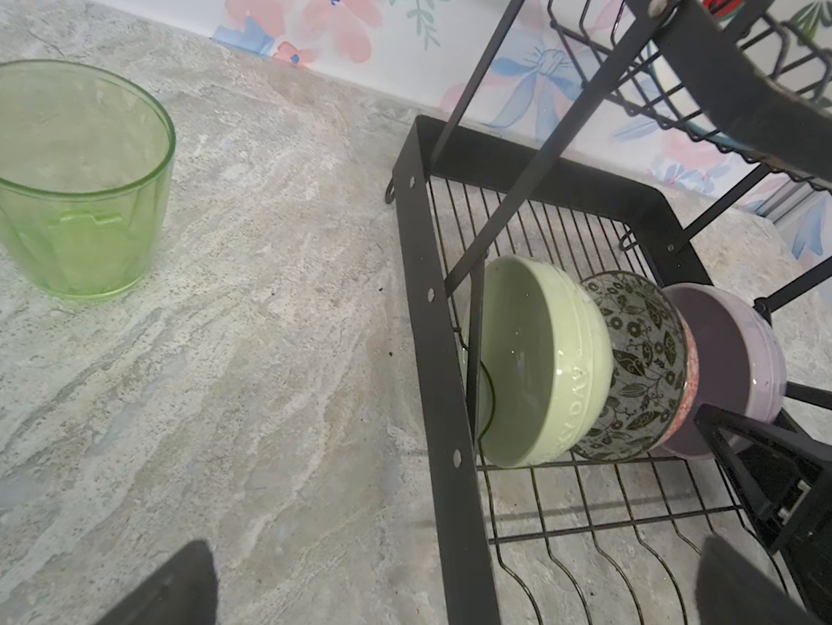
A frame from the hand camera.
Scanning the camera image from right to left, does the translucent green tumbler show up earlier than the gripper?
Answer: no
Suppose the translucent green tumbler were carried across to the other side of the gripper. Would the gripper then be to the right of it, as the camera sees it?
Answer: no
